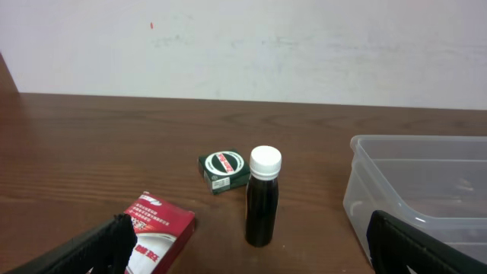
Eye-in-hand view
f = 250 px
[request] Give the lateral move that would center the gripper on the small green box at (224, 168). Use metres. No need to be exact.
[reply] left: 0.03
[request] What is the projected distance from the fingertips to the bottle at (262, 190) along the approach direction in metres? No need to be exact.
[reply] 0.12
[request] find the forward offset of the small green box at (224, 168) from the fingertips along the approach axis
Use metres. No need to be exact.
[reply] 0.22
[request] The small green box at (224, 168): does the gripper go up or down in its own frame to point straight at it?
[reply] down
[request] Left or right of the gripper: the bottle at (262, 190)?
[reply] right
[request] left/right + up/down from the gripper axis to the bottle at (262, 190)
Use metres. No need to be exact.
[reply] right: 0.02, then down: 0.08
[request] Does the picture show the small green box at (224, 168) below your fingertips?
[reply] no
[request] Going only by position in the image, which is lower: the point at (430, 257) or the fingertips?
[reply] the point at (430, 257)
